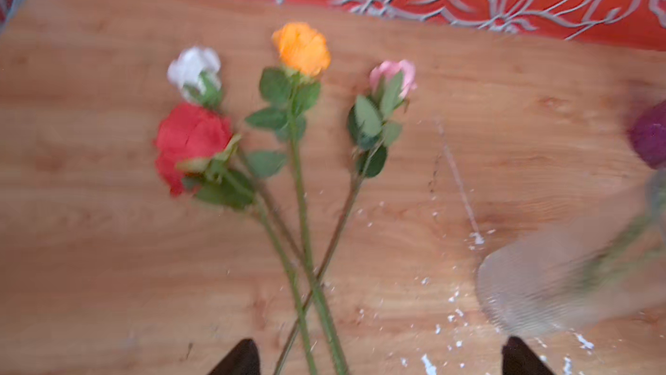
Answer down or up: on screen, which way is the red bloom located at x=190, y=144 from the white bud located at x=194, y=67?
Answer: down
What direction should the gripper shift laterally to get farther from the red bloom located at x=190, y=144?
Answer: right
quick one: does the white bud located at x=194, y=67 have to move left or right to line up with the gripper?
Answer: right
